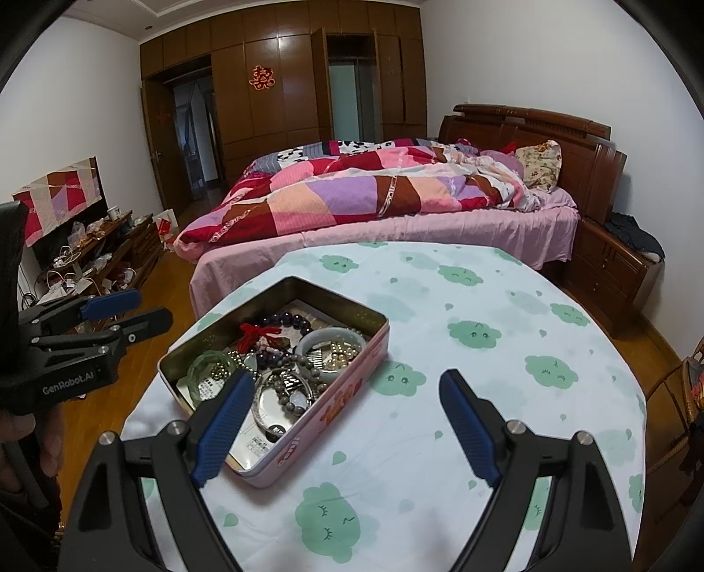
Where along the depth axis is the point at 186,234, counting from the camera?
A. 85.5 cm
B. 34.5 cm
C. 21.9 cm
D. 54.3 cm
A
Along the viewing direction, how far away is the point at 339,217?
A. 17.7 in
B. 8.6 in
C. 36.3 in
C
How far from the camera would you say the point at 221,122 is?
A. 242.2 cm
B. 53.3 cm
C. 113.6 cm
A
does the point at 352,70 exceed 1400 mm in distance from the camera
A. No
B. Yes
B
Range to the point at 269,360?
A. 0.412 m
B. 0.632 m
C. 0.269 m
C
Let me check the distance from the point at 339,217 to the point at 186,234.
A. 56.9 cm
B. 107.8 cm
A
